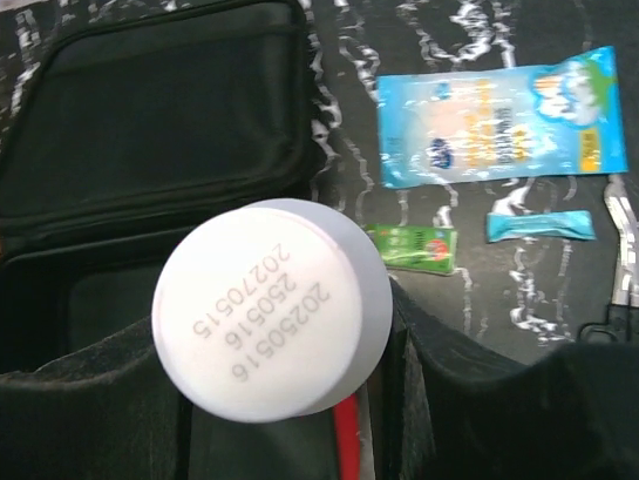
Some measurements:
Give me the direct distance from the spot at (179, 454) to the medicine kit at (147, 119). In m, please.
about 0.31 metres
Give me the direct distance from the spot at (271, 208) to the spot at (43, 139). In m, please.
about 0.35 metres
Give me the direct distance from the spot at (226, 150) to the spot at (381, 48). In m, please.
about 0.17 metres
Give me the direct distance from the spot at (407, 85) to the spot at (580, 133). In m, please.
about 0.13 metres
